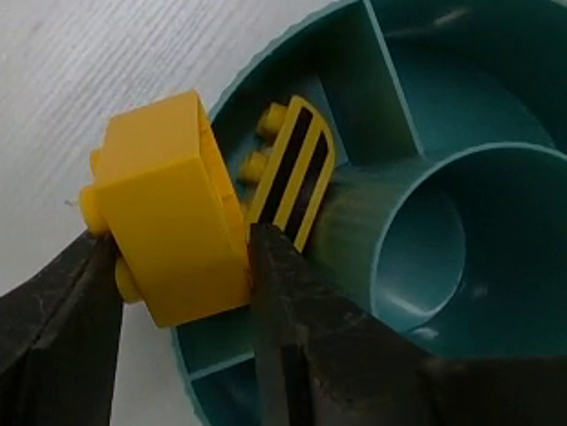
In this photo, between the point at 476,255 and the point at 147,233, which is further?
the point at 476,255

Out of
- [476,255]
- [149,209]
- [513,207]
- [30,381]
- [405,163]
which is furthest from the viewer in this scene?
[476,255]

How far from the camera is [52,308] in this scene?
95 mm

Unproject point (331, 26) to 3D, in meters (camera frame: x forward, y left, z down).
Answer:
(0.189, -0.013, -0.050)

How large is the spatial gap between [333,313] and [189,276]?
0.172 feet

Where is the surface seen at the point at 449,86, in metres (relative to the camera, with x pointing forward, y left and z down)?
(0.235, -0.053, -0.041)

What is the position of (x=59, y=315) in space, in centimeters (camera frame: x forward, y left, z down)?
(9.3, 3.0, 1.3)

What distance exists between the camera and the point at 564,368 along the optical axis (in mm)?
36

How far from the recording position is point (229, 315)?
0.597ft

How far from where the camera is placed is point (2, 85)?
0.252 meters

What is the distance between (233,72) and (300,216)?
3.82 inches

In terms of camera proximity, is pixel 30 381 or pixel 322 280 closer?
pixel 30 381

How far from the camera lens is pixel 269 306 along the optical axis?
99 mm

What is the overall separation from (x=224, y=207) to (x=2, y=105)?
0.140 meters

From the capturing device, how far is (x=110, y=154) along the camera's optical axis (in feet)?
0.455

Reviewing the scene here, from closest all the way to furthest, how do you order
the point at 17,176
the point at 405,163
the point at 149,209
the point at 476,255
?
1. the point at 149,209
2. the point at 405,163
3. the point at 476,255
4. the point at 17,176

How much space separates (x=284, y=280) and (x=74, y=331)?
3.3 cm

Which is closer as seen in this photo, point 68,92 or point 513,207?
point 513,207

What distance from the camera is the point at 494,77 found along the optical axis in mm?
235

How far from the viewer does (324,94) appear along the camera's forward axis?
0.214m

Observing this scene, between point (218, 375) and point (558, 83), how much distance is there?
13.0cm

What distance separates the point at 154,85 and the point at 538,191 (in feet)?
0.469

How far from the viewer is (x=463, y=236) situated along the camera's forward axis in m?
0.224
